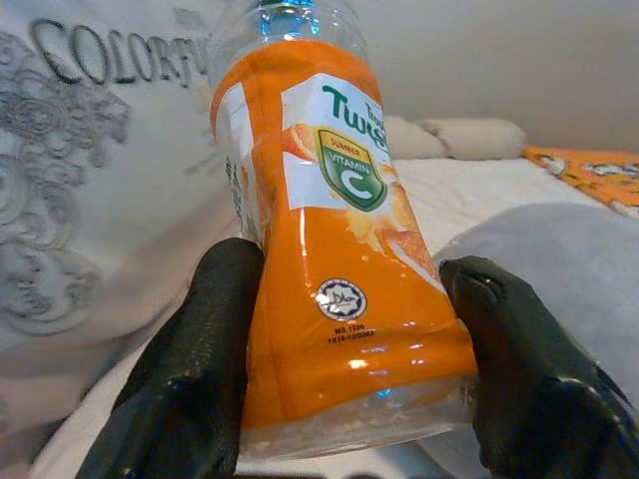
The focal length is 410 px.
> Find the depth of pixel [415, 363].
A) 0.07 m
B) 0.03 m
A)
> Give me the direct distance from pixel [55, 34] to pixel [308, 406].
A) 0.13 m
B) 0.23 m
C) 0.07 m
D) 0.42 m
D)
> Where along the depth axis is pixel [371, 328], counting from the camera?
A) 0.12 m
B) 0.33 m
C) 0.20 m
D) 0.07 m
D)
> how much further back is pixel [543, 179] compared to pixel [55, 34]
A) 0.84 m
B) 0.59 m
B)
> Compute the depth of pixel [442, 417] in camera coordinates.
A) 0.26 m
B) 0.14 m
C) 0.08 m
C)
